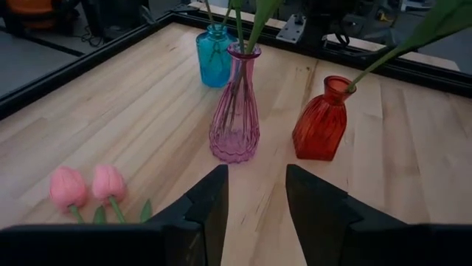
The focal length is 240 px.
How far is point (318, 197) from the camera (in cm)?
7.4
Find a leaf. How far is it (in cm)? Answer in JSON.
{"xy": [146, 211], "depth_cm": 26.1}
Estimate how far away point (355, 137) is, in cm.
37.6
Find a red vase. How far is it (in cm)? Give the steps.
Pixel: (320, 128)
Edge pixels: (307, 159), (341, 77)
Span in the image = sqrt((341 - 307)^2 + (159 - 77)^2) = 89 px
Actual span: about 11.5 cm
Distance = focal length * actual span / span in the image = 240 * 11.5 / 89 = 31.0 cm
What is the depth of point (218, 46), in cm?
38.9
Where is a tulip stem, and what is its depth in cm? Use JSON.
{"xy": [116, 210], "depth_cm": 25.6}
